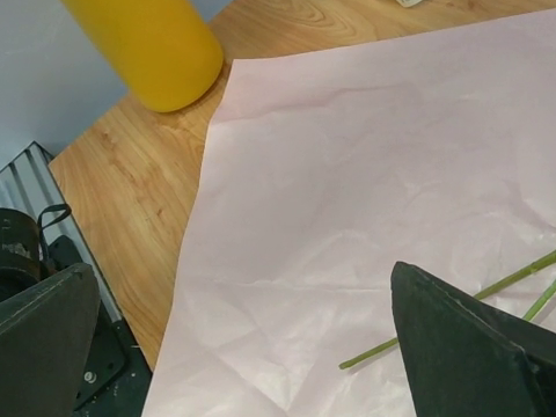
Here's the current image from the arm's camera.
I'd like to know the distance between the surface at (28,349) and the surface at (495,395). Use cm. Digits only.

9.0

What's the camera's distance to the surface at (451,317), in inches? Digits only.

4.2

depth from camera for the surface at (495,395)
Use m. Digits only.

0.088

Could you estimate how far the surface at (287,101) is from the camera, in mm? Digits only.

512

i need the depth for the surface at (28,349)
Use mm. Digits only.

99

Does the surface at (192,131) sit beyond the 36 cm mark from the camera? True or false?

true

